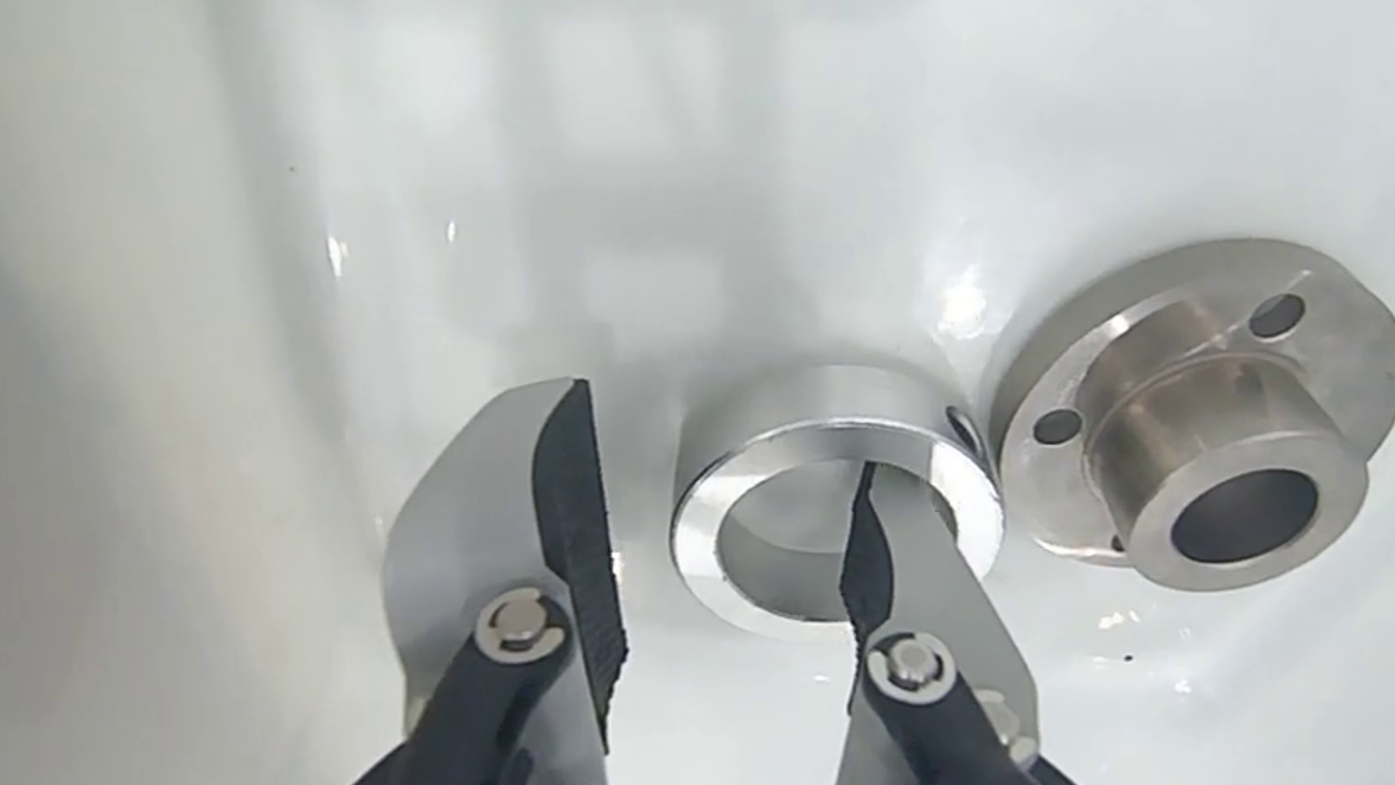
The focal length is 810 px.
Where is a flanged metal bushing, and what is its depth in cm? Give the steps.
Pixel: (1191, 423)
Endpoints: (1020, 351), (1369, 456)
Apparent span = √((1369 - 1020)² + (456 - 351)²) = 364 px
Actual span ≈ 4.5 cm
Distance = focal length · actual span / apparent span = 810 · 4.5 / 364 = 10.0 cm
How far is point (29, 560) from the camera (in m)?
0.115
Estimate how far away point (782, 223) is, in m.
0.102
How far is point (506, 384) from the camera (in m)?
0.119
